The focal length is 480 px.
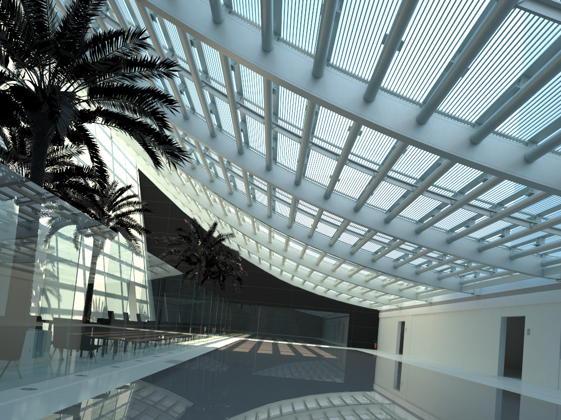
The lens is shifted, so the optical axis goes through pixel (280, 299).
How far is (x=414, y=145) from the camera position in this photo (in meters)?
8.15

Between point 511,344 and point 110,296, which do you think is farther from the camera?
point 511,344

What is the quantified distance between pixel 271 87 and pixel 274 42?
1.24m

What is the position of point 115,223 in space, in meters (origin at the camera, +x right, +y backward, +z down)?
(-6.79, -19.71, -3.09)

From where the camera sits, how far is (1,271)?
18.4 feet

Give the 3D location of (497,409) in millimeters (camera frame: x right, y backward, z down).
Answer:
(3959, -8704, 2019)

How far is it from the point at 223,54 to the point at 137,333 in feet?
21.5

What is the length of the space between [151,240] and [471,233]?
30638mm

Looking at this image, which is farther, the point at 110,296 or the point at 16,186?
the point at 110,296

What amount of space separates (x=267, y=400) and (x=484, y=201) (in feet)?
24.2

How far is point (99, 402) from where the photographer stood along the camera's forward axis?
19.3 feet

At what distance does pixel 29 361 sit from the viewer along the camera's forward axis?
6473mm

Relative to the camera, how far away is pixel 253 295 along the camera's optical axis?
1526 inches

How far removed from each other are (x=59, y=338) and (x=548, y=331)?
14025 mm

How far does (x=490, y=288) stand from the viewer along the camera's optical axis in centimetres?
1916

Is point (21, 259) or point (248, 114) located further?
point (248, 114)

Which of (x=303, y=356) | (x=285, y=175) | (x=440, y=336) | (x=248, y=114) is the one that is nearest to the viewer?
(x=248, y=114)

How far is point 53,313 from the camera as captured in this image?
704 centimetres

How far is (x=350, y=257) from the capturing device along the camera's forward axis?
20.1 metres

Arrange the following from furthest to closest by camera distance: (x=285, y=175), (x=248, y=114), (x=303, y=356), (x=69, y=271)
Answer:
1. (x=303, y=356)
2. (x=285, y=175)
3. (x=248, y=114)
4. (x=69, y=271)

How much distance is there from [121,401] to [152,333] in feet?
23.1

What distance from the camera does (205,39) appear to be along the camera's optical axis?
811 cm

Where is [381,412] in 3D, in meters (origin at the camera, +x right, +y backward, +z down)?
(1.52, -7.16, 1.70)
